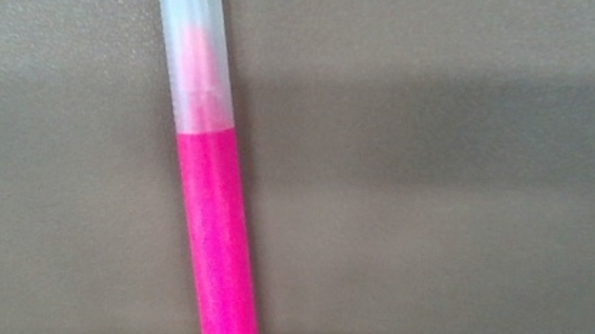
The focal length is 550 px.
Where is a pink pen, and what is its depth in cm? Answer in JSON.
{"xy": [193, 7], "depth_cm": 13.1}
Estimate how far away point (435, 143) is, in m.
0.14
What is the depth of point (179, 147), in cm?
13.7
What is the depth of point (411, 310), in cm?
15.6
